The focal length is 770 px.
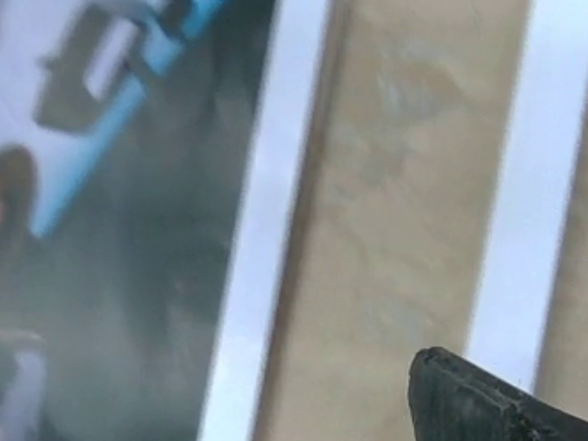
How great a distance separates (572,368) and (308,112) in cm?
11.9

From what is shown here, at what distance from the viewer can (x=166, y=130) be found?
0.27 m

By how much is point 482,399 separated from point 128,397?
16.5cm

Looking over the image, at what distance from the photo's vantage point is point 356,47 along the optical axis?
0.28 meters

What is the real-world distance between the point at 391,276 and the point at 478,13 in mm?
93

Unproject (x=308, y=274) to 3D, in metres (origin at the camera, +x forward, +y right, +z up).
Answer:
(0.263, 0.004, -0.018)

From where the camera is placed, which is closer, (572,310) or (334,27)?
(572,310)

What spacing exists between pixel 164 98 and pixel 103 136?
2.5 centimetres

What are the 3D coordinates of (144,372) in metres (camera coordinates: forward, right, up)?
(0.258, -0.051, -0.052)

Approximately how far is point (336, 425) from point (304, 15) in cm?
14.0

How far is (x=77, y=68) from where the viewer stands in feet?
0.91

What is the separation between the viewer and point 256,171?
0.876ft

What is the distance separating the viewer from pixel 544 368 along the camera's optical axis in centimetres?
25.2

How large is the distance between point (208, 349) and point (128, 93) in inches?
3.76

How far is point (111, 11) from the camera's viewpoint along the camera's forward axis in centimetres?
28.1

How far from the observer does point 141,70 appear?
276 millimetres

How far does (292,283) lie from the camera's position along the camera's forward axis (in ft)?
0.86

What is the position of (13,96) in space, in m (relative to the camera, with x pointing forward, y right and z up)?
(0.279, -0.104, 0.046)

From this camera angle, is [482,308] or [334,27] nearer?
[482,308]

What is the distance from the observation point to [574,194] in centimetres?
26.1

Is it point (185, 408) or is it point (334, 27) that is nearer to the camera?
point (185, 408)
